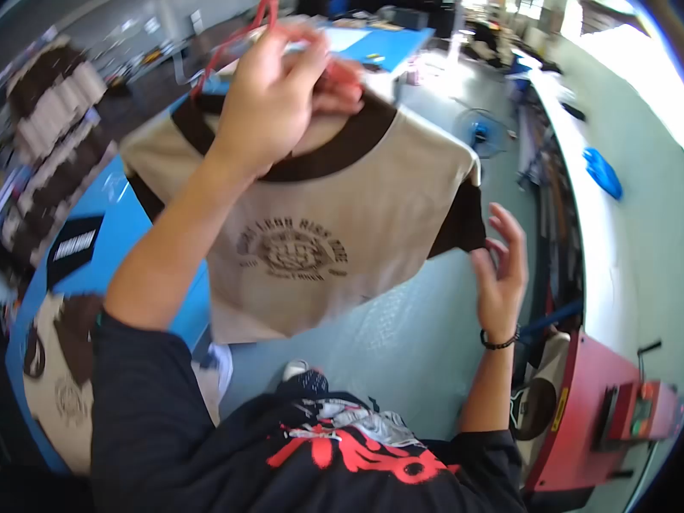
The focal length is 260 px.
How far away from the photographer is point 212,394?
0.628 m

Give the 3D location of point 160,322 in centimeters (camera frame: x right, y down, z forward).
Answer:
(-17.6, 6.6, 20.8)

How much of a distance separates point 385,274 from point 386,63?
5.588 ft

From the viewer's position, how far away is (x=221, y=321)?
2.141ft

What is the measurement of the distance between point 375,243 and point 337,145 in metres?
0.152

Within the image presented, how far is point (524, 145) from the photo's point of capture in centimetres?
209.8

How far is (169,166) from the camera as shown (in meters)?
0.228

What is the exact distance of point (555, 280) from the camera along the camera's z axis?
49.97 inches

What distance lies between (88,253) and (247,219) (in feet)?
3.385

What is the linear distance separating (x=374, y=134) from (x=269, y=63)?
11.7 cm

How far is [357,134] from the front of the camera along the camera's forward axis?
22.4cm

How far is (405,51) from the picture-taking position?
1683mm

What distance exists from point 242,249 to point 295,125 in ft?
0.845

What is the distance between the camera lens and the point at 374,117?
0.209 m

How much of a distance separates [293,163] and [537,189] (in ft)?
7.946

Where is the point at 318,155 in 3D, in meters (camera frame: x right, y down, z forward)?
(-0.022, -0.099, 0.245)

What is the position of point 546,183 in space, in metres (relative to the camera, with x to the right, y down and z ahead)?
(1.836, -0.637, 1.739)

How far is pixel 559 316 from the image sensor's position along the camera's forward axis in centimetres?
120.8
